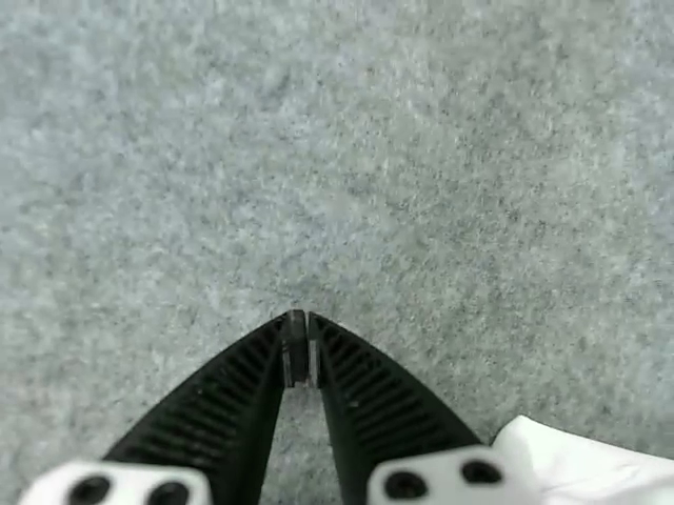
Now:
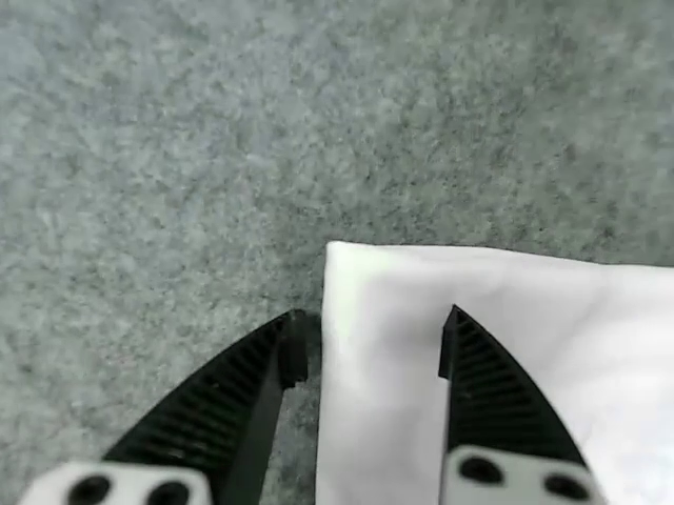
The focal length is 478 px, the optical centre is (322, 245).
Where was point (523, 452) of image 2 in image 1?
on the gripper
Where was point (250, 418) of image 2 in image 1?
on the gripper
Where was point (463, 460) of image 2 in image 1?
on the gripper
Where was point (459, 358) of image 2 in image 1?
on the gripper
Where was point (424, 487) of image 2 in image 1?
out of view
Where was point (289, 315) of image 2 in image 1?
on the gripper
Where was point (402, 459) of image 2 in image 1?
out of view
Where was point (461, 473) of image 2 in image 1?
on the gripper
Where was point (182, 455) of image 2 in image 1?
on the gripper
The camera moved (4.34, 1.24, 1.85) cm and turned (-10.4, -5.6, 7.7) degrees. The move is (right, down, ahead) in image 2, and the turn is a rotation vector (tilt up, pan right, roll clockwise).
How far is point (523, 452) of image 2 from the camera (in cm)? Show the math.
Same point in image 1: it moves with the camera, so can't triangulate
Depth: about 7.9 cm
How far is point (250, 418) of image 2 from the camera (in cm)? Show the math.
Same point in image 1: it moves with the camera, so can't triangulate
Depth: about 9.2 cm
